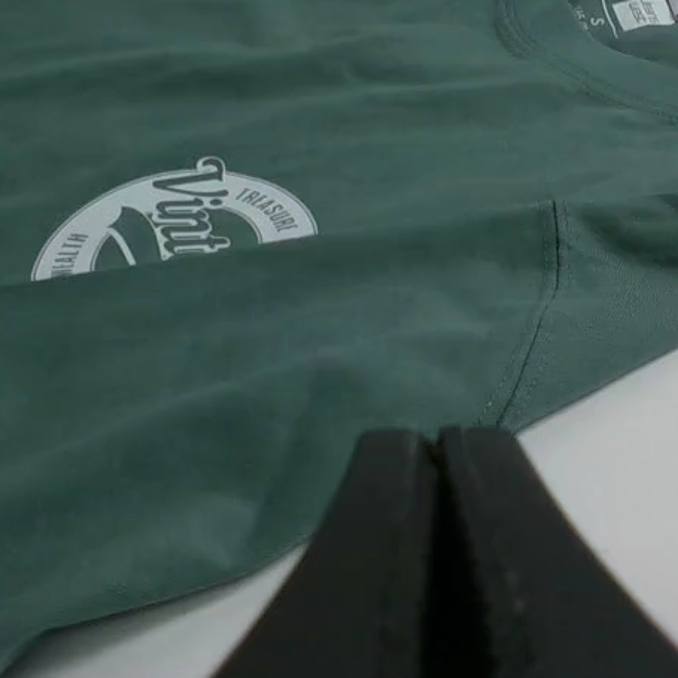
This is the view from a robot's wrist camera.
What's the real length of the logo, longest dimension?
Looks like 7.3 cm.
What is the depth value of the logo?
42.7 cm, roughly.
